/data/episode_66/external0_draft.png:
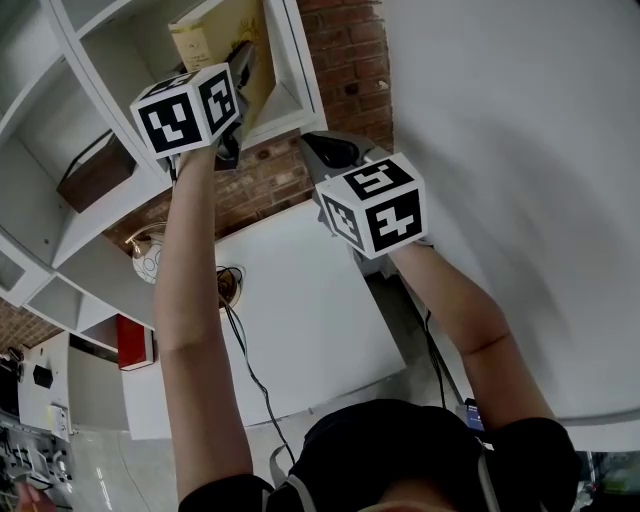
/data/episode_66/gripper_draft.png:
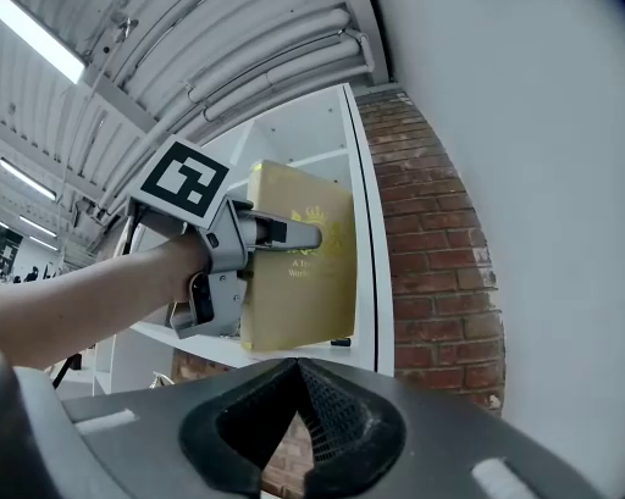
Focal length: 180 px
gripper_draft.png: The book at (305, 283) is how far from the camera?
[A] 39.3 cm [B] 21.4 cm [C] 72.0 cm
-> B
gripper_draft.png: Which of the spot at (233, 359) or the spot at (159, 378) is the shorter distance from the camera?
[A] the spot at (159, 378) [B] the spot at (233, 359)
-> B
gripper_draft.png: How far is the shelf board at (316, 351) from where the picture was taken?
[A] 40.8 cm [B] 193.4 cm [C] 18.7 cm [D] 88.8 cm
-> C
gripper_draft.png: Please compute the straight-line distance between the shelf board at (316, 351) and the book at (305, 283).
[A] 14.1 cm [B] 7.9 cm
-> B
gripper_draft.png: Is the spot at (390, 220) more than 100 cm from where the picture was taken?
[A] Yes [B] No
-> B
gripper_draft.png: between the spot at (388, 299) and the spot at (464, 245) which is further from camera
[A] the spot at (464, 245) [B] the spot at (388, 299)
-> A
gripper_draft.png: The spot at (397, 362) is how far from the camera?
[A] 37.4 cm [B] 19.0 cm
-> A
